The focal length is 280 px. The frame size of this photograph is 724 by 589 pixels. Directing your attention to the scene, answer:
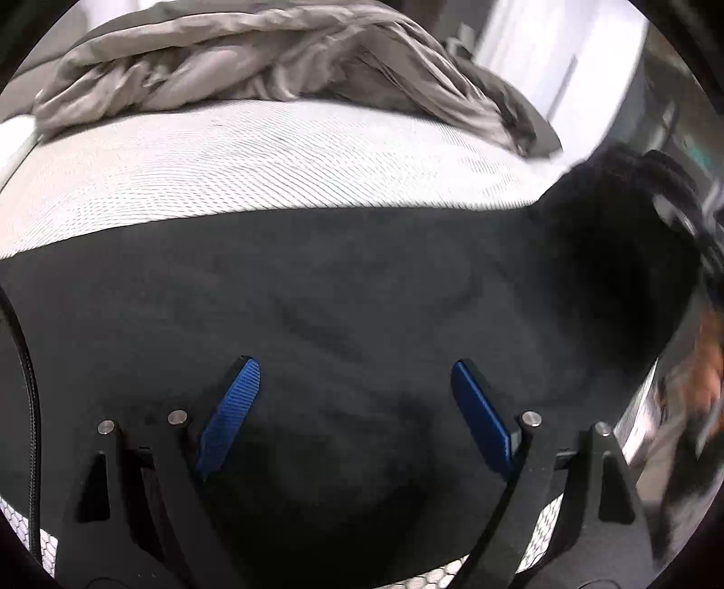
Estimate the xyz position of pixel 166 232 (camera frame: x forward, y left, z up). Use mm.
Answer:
(177, 147, 51)

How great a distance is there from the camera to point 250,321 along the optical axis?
15.2cm

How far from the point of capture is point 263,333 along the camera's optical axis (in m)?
0.149

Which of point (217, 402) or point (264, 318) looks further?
point (264, 318)

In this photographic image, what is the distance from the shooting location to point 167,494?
41mm

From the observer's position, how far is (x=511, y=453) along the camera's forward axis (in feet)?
0.197

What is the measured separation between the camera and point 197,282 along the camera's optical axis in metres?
0.159

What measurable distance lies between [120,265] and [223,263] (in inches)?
3.37

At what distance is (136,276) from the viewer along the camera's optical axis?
0.487 feet

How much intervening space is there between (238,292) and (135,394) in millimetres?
89

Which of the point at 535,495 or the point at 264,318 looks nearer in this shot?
the point at 535,495

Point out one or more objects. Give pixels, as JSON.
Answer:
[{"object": "pants", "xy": [362, 295]}, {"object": "white mattress", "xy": [226, 168]}, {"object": "grey blanket", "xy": [272, 59]}]

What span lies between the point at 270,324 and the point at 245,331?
0.015 metres

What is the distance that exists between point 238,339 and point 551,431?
0.486 ft

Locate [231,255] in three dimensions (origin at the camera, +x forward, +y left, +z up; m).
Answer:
(0.178, 0.086, 0.029)

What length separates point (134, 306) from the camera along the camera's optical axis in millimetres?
135

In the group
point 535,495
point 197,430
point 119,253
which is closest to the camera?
point 535,495

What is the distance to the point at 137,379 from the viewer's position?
111 millimetres
